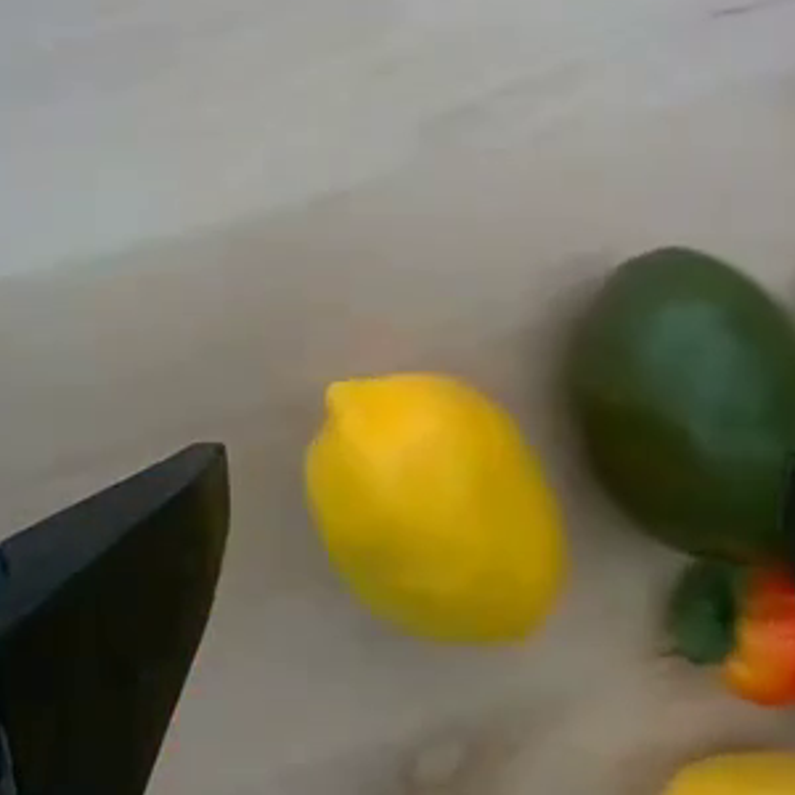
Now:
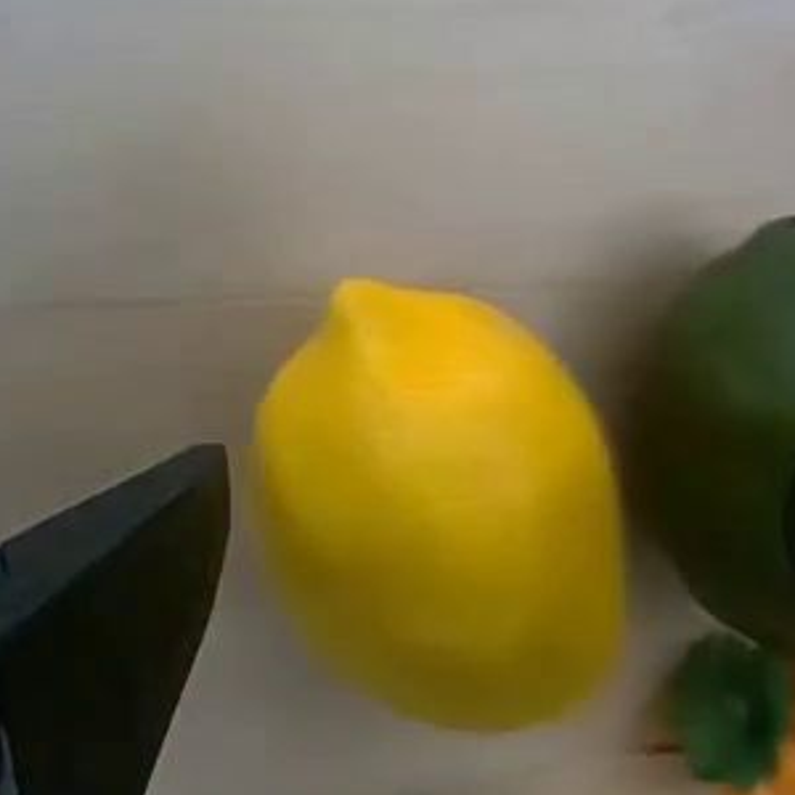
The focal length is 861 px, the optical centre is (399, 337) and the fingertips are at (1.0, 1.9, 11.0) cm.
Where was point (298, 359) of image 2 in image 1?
[314, 434]
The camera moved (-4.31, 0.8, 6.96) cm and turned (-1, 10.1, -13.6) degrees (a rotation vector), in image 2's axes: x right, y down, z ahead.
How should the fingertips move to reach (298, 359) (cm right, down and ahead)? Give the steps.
In image 1: (314, 434)
Lens distortion: small
Corrected for the turn = (314, 434) rotated by (1, -10.1, 13.6) degrees = (138, 380)
Parallax in x = 138 − 298 = -160 px
Pixels from centre = 138 − 399 = -261 px
Depth = (focal length × move right − pixels from centre × move ahead) ÷ parallax = (861 × (-4.31) − (-261) × 6.96) ÷ (-160) = (-3710.91 − (-1816.56)) ÷ (-160) = -1894.35 ÷ (-160) = 11.8 cm
Right of the camera = (x − centre x) × depth ÷ focal length = (298 − 399) × 11.8 ÷ 861 = -1.4 cm
Down from the camera = (y − centre y) × depth ÷ focal length = (359 − 337) × 11.8 ÷ 861 = 0.3 cm
Offset = (right, down, depth) − fingertips = (-1.4, 0.3, 11.8) − (1.0, 1.9, 11.0) = (-2.4, -1.6, 0.8) cm
If I closed now, would that point be between the fingertips? maybe
